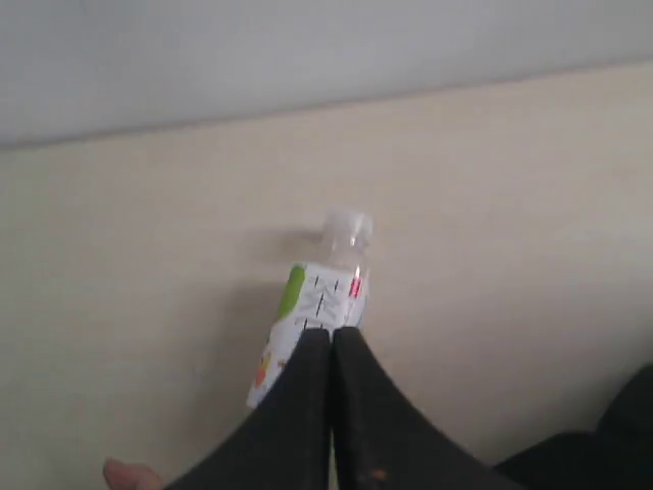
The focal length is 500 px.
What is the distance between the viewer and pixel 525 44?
466 mm

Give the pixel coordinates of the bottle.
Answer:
(315, 305)

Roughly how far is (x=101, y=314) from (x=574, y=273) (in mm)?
419

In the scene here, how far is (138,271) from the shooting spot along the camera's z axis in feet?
1.579

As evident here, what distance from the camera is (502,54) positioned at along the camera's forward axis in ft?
1.565

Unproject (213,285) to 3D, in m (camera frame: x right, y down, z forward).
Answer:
(-0.103, 0.056, 0.465)

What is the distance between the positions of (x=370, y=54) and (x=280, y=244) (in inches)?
7.64

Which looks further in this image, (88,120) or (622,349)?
(88,120)

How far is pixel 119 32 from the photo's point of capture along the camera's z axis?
16.22 inches

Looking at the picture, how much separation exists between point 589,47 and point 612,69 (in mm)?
57

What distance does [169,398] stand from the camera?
1.384 ft

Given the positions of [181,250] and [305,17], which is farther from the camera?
[181,250]

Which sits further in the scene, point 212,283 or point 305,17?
point 212,283

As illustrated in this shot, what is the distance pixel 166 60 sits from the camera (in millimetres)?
445

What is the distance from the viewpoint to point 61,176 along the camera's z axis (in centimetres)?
54.4

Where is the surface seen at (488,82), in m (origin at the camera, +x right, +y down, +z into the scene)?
(0.166, -0.145, 0.516)

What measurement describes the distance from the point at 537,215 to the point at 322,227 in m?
0.195

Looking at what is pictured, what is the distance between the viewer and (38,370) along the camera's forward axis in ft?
1.467
